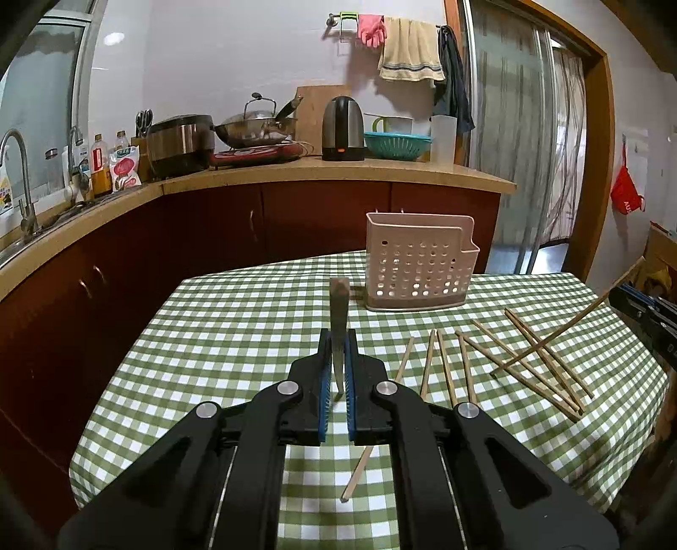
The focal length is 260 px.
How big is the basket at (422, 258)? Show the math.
Physical span ≈ 15.5 cm
Opposite edges: (421, 309), (423, 214)
Span in the image = √((423 − 421)² + (309 − 214)²) = 95 px
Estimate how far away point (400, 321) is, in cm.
39.1
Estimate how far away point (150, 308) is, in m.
0.648
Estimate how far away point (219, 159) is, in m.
0.747
